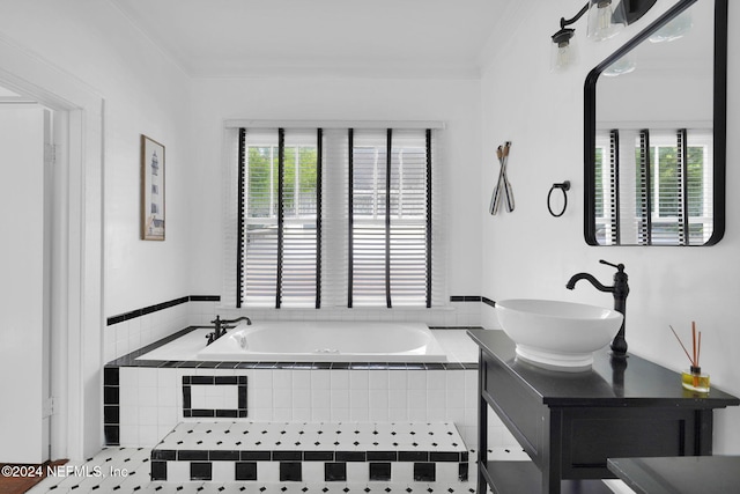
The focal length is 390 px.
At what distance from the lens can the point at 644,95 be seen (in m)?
1.34

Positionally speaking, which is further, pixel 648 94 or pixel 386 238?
pixel 386 238

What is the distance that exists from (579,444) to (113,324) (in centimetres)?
242

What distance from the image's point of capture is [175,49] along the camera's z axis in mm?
2875

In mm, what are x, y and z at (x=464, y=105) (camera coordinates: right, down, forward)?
(786, -1177, 3215)

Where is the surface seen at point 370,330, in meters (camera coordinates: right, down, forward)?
(0.00, 0.66, 3.07)

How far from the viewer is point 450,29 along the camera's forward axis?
8.64 ft

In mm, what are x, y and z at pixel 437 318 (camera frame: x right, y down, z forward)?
(567, 601, 3230)

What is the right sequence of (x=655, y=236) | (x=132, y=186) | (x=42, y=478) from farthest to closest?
(x=132, y=186) > (x=42, y=478) > (x=655, y=236)

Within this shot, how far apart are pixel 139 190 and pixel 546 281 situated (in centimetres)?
260

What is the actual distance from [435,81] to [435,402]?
2472 millimetres

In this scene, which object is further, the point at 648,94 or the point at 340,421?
the point at 340,421

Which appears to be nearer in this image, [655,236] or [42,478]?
[655,236]

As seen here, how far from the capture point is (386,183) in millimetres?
3203

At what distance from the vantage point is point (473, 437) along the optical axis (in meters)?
2.17

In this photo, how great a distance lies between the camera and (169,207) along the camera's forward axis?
2.92 metres

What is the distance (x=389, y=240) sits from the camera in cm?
320

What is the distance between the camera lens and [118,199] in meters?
2.34

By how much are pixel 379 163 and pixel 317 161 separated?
518mm

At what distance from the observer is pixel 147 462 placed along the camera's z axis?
2.06m

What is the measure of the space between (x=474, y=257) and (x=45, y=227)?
286 centimetres

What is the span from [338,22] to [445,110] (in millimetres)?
1128

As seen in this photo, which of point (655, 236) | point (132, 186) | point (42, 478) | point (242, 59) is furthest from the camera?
point (242, 59)
